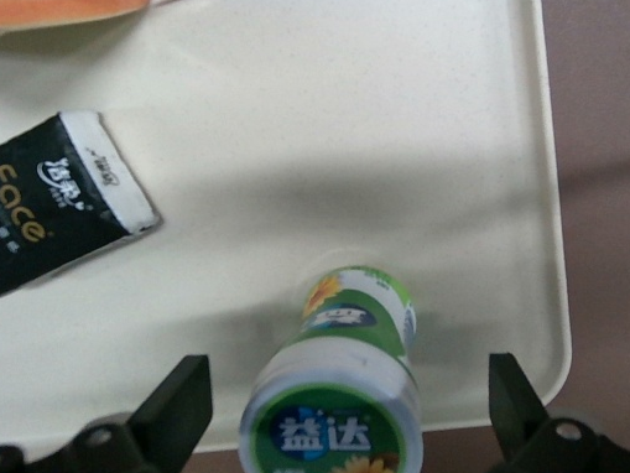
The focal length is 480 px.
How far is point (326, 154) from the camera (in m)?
0.20
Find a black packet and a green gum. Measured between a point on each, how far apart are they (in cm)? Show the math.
Black packet: pixel (57, 201), depth ~ 18.6 cm
Green gum: pixel (342, 393), depth ~ 12.3 cm
Offset across the image ~ 12.8 cm
Depth offset = 18.6 - 12.3 = 6.3 cm
Straight-line distance = sqrt(offset across the image**2 + depth offset**2) = sqrt(12.8**2 + 6.3**2) = 14.3 cm
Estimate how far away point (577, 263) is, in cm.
20.6
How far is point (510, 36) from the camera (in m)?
0.19
